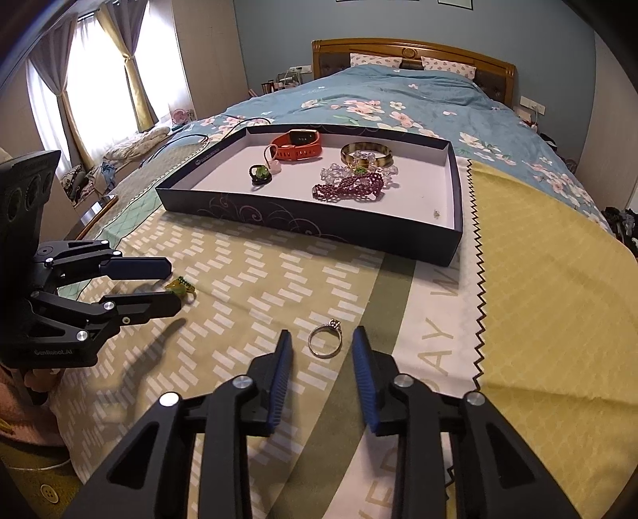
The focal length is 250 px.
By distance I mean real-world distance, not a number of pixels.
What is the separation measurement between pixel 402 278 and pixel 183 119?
2.735 meters

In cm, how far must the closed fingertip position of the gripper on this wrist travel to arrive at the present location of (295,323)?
2.1

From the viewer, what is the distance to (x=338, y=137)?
0.936 feet

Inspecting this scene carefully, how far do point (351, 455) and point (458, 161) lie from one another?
0.318m

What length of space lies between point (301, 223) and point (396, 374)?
0.128 m

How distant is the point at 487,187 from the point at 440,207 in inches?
3.49

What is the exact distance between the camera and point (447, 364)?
11.2cm

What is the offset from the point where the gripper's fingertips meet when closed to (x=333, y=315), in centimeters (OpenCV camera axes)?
(0.7, -1.4, 1.1)

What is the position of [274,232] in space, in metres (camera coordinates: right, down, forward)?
(-0.037, -0.035, 0.193)

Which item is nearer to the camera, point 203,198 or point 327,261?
point 327,261

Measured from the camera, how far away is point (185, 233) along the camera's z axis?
0.683ft

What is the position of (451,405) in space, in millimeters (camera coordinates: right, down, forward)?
(45, 44, 67)

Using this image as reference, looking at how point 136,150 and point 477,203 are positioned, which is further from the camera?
point 136,150

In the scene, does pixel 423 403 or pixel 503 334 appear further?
pixel 503 334

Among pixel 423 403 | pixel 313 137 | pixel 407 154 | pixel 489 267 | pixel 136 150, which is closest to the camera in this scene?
pixel 423 403

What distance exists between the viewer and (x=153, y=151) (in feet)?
5.202

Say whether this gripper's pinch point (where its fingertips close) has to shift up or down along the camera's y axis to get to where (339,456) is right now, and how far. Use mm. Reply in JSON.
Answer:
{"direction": "down", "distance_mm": 46}

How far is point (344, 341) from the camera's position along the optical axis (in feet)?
0.424

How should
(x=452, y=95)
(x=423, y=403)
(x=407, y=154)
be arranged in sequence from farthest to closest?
(x=452, y=95)
(x=407, y=154)
(x=423, y=403)

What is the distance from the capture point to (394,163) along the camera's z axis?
0.835 feet

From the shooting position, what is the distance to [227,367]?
0.406ft

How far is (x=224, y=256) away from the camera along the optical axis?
18.1cm

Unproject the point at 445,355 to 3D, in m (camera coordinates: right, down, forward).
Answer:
(0.068, 0.043, 0.116)

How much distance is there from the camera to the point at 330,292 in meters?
0.151

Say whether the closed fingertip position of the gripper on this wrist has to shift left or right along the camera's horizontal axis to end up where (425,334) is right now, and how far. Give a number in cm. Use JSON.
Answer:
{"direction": "right", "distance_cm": 5.8}

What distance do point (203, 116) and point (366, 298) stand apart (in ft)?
8.855

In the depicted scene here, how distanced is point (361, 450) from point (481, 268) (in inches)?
5.67
